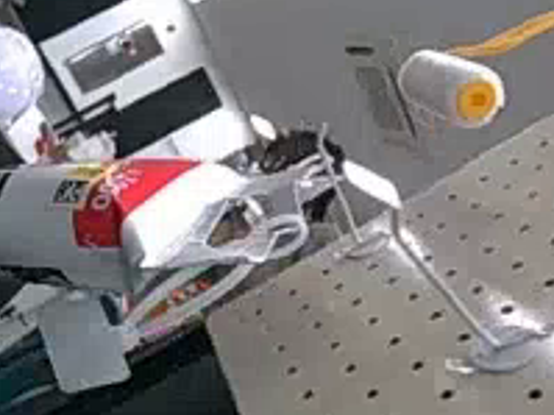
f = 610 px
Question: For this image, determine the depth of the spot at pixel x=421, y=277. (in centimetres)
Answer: 39.2

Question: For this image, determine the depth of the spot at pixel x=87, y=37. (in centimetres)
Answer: 716.3

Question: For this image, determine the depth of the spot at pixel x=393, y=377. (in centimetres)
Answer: 32.1

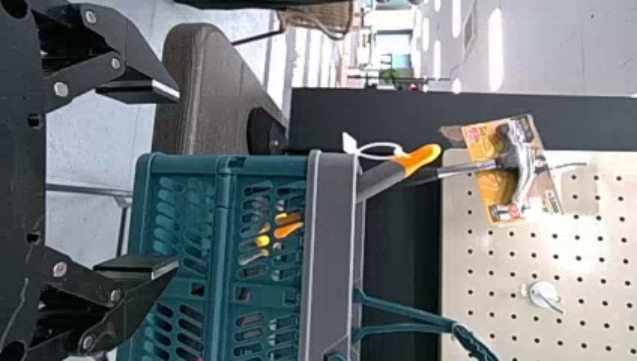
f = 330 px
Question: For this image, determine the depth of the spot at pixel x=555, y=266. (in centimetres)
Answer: 46.4

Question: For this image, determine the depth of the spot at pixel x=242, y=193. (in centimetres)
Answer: 24.7

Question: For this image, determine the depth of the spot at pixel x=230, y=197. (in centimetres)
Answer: 24.3

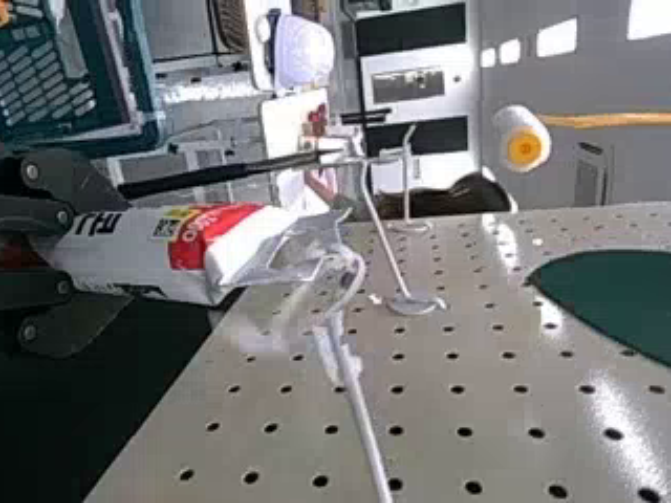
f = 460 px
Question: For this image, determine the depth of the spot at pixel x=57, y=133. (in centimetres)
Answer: 43.7

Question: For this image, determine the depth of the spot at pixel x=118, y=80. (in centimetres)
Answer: 41.0

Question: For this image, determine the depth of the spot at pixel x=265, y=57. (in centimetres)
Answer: 140.3

